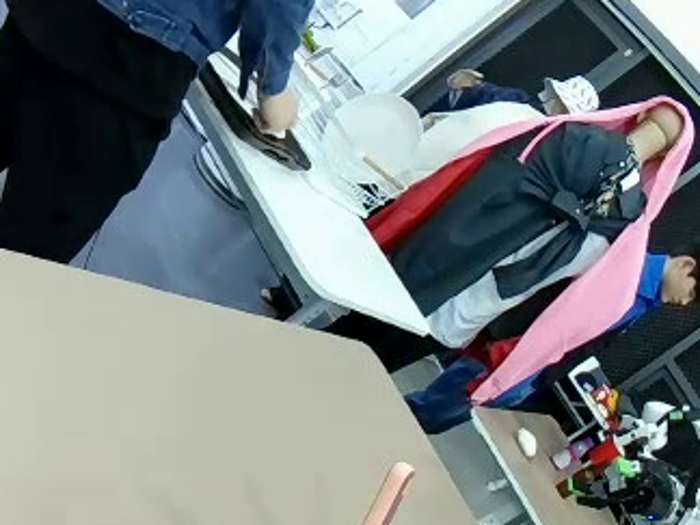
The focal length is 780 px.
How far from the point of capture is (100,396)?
61.5cm

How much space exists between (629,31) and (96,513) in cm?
479.3

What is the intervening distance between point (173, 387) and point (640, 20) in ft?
14.55

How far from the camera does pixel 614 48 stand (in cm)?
463.8

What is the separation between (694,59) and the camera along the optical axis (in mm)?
4124

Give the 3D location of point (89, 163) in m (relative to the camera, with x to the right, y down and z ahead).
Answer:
(-0.394, -0.157, 1.149)

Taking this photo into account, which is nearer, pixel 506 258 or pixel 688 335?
pixel 506 258

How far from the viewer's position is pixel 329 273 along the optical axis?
145.6 centimetres

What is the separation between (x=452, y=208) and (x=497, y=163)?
176 mm

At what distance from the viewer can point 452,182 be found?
83.80 inches

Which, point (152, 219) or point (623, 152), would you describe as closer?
point (623, 152)

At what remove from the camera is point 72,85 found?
109.1cm

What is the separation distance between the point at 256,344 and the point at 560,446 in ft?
6.55

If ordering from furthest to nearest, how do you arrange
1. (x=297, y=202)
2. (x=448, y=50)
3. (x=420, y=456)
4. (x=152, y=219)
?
(x=448, y=50) > (x=152, y=219) > (x=297, y=202) > (x=420, y=456)

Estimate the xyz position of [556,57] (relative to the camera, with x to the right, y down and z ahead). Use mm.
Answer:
(1322, -1336, 4839)

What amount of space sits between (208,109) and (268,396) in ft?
2.71

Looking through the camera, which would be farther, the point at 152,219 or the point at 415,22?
the point at 415,22

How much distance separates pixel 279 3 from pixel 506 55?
13.966 ft

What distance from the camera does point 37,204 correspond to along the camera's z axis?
1174 millimetres

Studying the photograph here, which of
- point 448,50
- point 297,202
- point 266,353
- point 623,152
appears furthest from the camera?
point 448,50

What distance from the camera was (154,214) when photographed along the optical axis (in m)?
2.81

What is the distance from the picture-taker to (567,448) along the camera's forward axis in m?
2.62

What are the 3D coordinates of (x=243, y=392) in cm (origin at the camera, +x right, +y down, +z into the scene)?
(-11.4, 13.7, 82.1)
